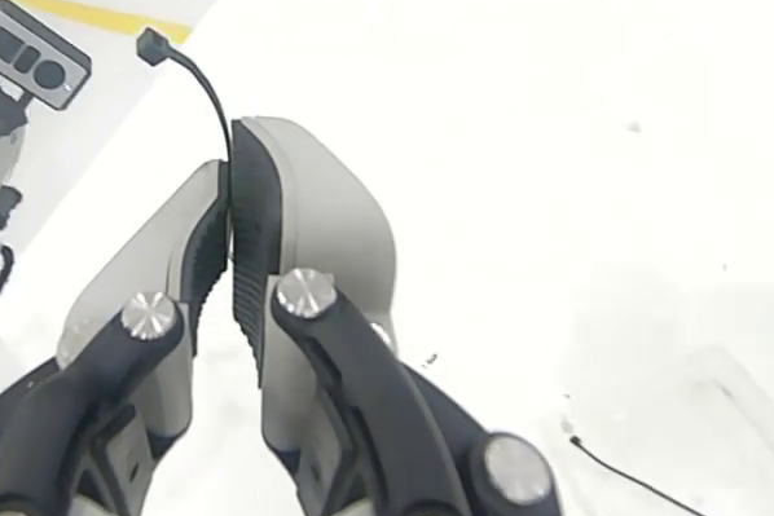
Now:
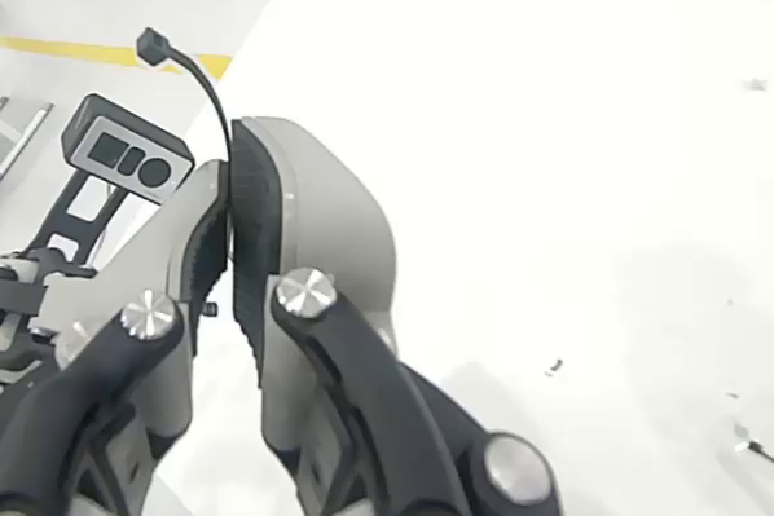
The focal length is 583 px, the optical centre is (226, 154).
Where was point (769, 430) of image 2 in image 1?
[589, 427]
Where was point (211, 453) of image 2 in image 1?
hidden
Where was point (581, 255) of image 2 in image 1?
[468, 263]
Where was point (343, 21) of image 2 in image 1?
[294, 15]
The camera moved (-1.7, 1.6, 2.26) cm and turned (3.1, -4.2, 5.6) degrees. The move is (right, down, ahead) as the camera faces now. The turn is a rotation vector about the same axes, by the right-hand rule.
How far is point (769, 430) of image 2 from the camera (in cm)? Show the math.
In image 1: (589, 427)
Lens distortion: small
Corrected for the turn = (589, 427) rotated by (-3.1, 4.2, -5.6) degrees = (691, 440)
Parallax in x = 691 − 769 = -78 px
Pixels from centre = 691 − 226 = 465 px
Depth = (focal length × move right − pixels from centre × move ahead) ÷ parallax = (583 × (-1.7) − 465 × 2.26) ÷ (-78) = (-991.1 − 1050.9) ÷ (-78) = -2042 ÷ (-78) = 26.2 cm
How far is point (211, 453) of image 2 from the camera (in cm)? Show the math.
In image 1: hidden, so can't triangulate
Depth by eye ≈ 44.9 cm
